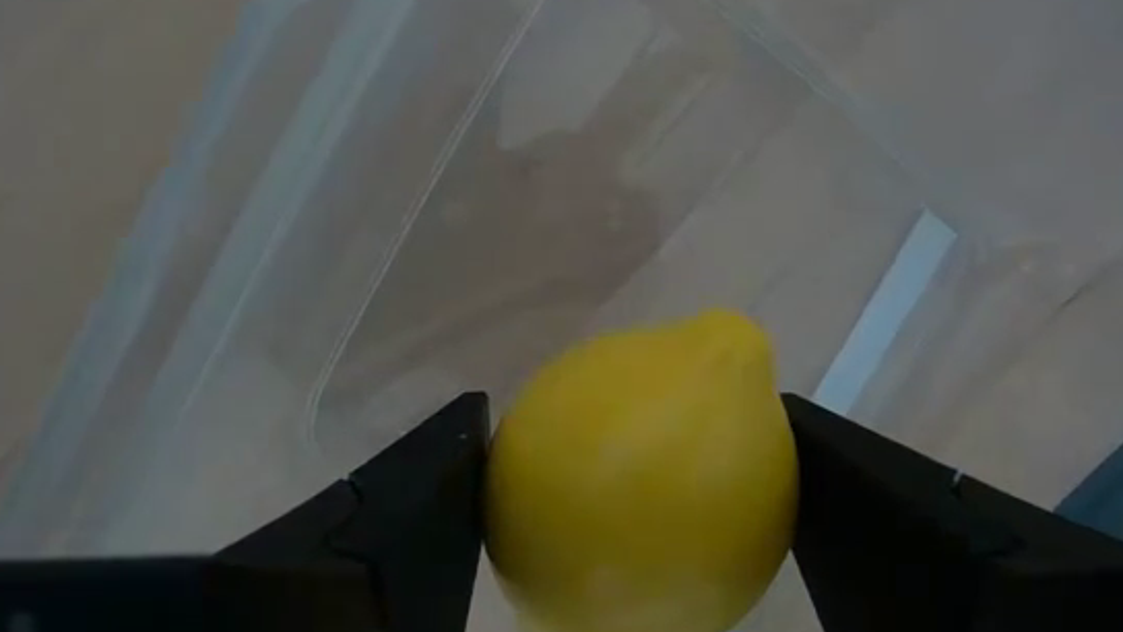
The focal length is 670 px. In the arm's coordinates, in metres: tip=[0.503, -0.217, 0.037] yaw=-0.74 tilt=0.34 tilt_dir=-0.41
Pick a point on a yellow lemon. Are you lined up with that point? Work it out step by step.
Yellow lemon: at (645, 484)
Going straight down, the gripper lands at: (632, 430)
Gap right in the picture ≈ -0.009 m
Gap up in the picture ≈ 0.004 m
Picture right, in the arm's axes = (cos(yaw), sin(yaw)) = (cos(-0.74), sin(-0.74)) = (0.738, -0.674)
Picture up, in the arm's axes = (-sin(yaw), cos(yaw)) = (0.674, 0.738)
Move = gap right × picture right + gap up × picture up = -0.009 × (0.738, -0.674) + 0.004 × (0.674, 0.738) = (-0.004, 0.009) m
Goal = tip + move = (0.503, -0.217) + (-0.004, 0.009) = (0.499, -0.208) m
Distance to move = √((-0.004)² + 0.009²) = 0.010 m
Lined up (within 0.02 m)? 0.010 < 0.02, so yes
